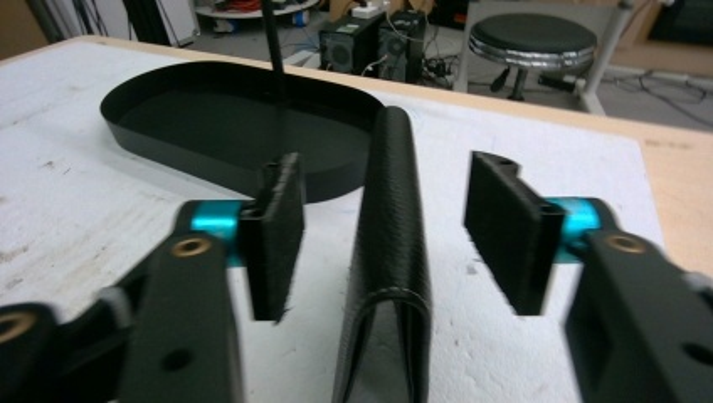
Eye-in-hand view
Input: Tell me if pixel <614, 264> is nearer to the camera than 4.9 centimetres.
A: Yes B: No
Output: B: No
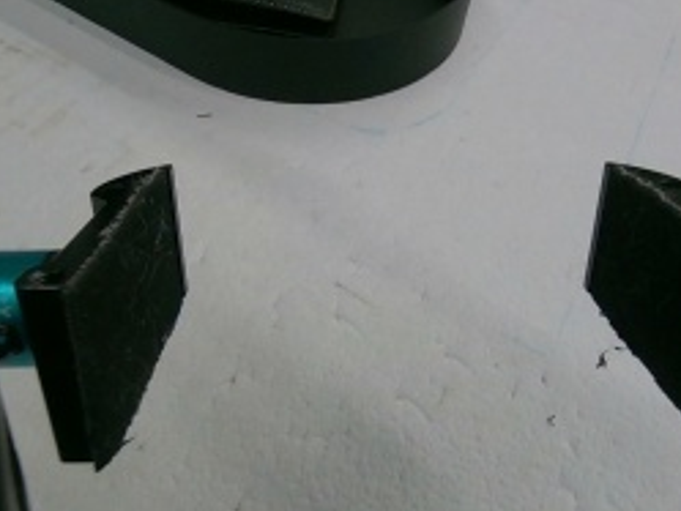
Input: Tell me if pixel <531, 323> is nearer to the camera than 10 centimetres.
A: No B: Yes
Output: A: No
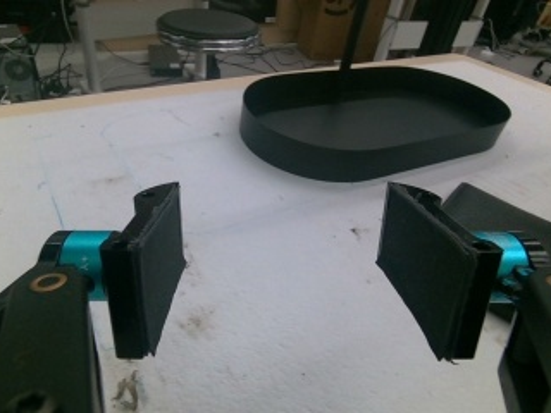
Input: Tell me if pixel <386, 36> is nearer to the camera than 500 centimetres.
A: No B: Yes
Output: B: Yes
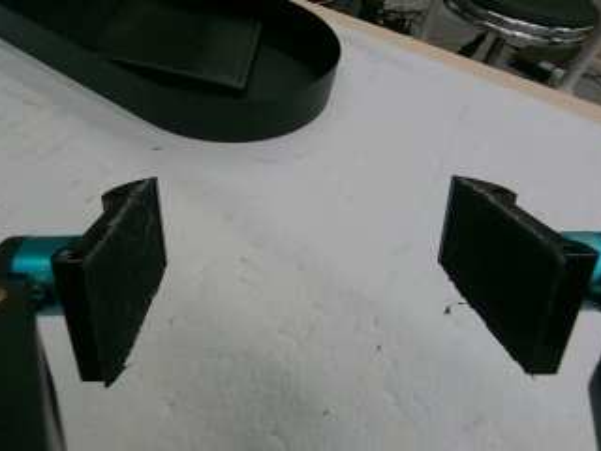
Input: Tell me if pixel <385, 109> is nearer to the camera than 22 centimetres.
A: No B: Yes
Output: A: No
